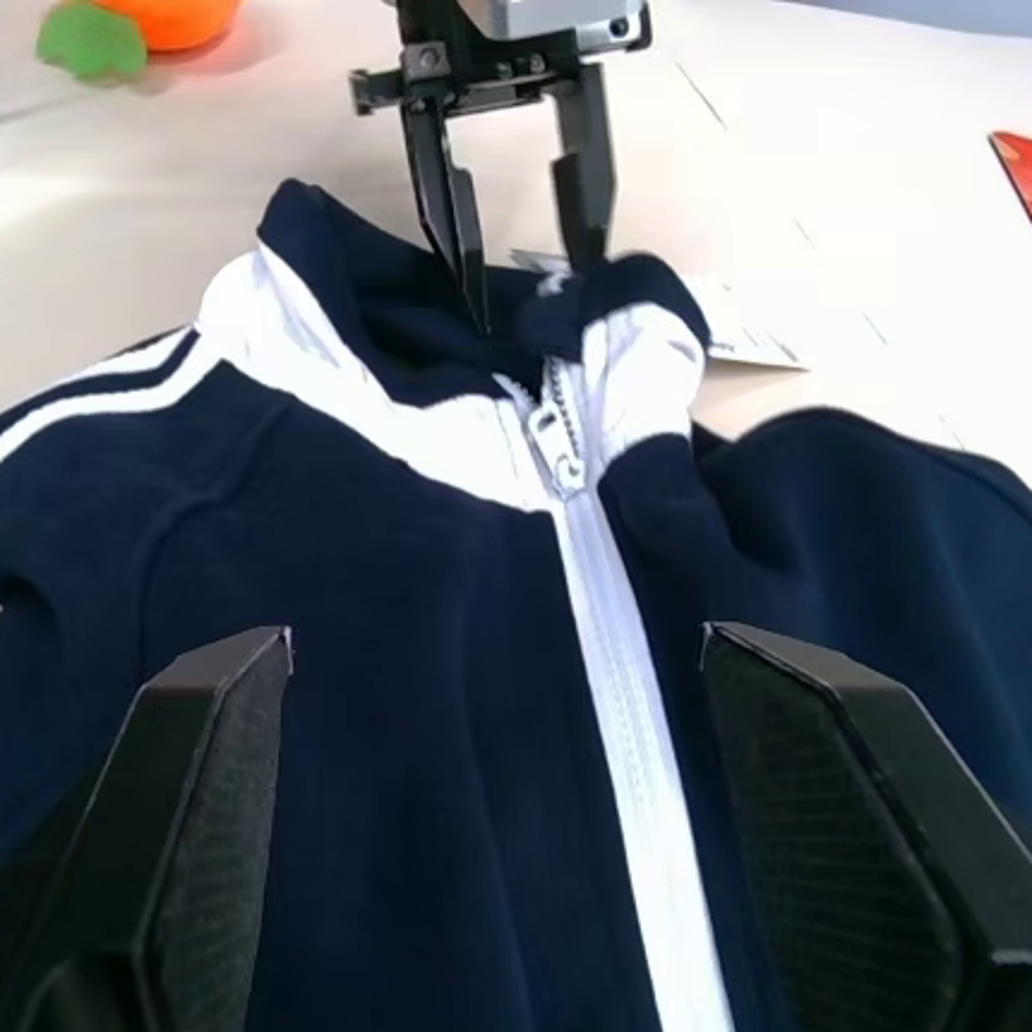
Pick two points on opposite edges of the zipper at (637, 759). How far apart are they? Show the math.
Real span ≈ 1.3 cm
Edges: (610, 766), (673, 751)
Span in pixels = √((673 - 610)² + (766 - 751)²) = 65 px
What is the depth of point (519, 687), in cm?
20.5
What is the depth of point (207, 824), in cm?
7.1
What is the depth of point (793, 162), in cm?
49.7
